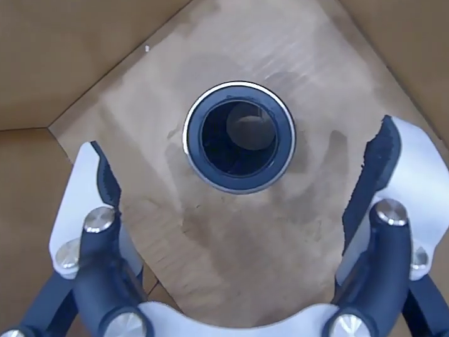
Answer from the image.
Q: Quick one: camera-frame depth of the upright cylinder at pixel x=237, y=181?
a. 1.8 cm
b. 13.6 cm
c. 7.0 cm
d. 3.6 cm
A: b
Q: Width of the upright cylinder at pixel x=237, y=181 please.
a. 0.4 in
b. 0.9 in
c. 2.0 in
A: c
